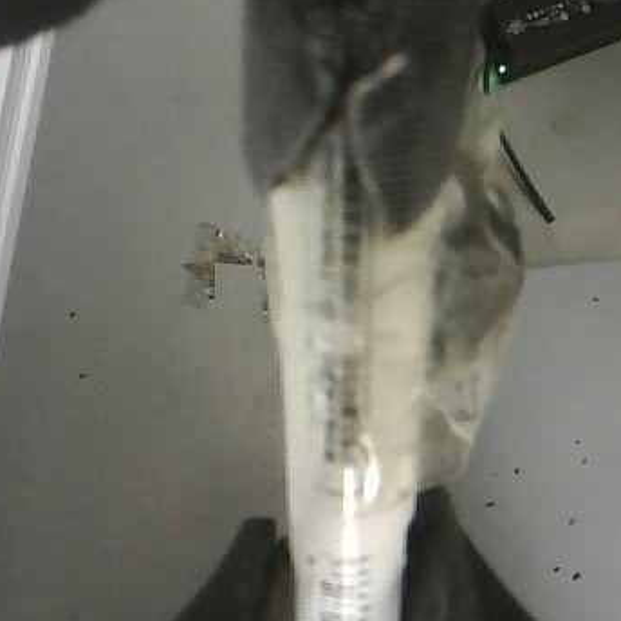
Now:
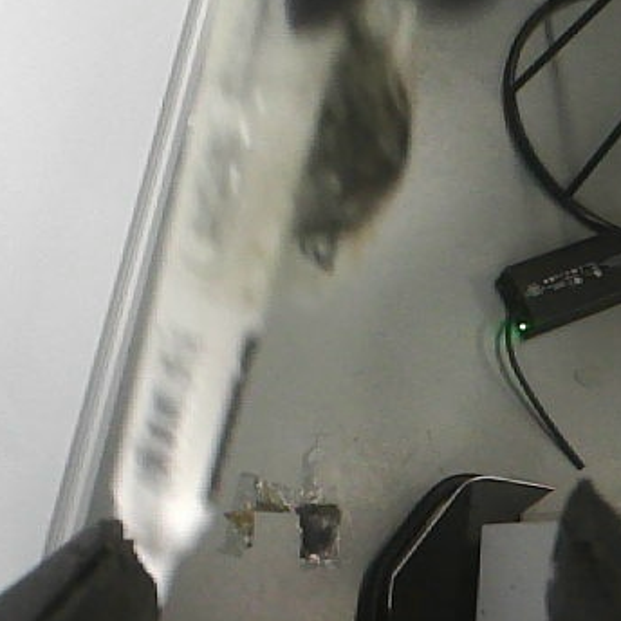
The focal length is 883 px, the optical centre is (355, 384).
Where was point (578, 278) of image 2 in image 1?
[564, 14]
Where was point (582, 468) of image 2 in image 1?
[552, 221]
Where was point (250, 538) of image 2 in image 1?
[211, 290]
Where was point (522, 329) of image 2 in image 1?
[502, 72]
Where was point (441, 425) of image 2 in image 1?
hidden
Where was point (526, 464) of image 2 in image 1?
hidden
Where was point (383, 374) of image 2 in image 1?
hidden
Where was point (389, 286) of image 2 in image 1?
hidden
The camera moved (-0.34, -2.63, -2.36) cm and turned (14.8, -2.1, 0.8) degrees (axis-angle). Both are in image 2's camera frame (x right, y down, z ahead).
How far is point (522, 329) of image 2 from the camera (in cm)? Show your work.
In image 1: (502, 72)
Lens distortion: small
With the camera's turn undone = (502, 72) rotated by (-14.8, 2.1, -0.8) degrees = (524, 309)
Parallax in y = 309 - 329 = -20 px
Pixels from centre = 309 - 384 = -75 px
Depth = (focal length × move down - pixels from centre × move ahead) / parallax = (883 × (-2.63) - (-75) × (-2.36)) / (-20) = (-2322.29 - 177) / (-20) = -2499.29 / (-20) = 125.0 cm
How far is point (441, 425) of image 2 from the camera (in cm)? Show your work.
In image 1: hidden, so can't triangulate
Estimated depth ≈ 117.8 cm
